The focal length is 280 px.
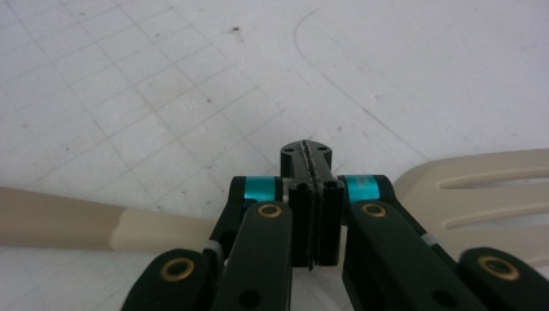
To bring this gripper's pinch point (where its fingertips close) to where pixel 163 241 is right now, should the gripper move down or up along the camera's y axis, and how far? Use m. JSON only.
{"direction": "down", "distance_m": 0.022}

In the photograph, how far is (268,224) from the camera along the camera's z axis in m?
0.061

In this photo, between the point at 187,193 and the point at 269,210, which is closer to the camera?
the point at 269,210

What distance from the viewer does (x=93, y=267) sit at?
0.102 metres

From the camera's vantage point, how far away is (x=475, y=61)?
16.4 centimetres

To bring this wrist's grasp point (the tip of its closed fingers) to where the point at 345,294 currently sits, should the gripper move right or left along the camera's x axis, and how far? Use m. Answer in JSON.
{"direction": "right", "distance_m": 0.017}

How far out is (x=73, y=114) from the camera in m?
0.130

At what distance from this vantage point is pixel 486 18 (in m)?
0.182

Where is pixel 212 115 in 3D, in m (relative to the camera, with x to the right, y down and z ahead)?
(-0.029, -0.019, 0.135)

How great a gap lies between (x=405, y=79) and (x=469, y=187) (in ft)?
0.225

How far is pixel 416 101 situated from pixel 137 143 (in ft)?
0.456

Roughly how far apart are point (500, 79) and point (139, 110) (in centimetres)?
19.5

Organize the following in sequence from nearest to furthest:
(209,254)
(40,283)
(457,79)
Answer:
(209,254) → (40,283) → (457,79)

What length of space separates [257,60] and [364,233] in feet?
0.392

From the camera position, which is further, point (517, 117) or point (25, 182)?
point (517, 117)

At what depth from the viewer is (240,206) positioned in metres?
0.071

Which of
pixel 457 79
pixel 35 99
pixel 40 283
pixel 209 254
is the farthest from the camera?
pixel 457 79

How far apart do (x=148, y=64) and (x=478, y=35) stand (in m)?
0.197

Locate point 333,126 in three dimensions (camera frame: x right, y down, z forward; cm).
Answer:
(2.9, -1.4, 13.6)

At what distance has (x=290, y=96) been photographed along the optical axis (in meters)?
0.143

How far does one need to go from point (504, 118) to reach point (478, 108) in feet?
0.045

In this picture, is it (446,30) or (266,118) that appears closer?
(266,118)

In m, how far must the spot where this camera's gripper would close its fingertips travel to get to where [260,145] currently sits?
0.025

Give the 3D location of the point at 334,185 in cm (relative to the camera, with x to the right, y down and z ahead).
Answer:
(1.5, 0.8, 7.2)

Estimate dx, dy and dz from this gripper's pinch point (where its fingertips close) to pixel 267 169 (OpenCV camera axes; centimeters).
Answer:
(-1.2, 0.0, 1.2)

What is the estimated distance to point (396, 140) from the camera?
0.135m

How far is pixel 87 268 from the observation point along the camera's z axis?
0.334ft
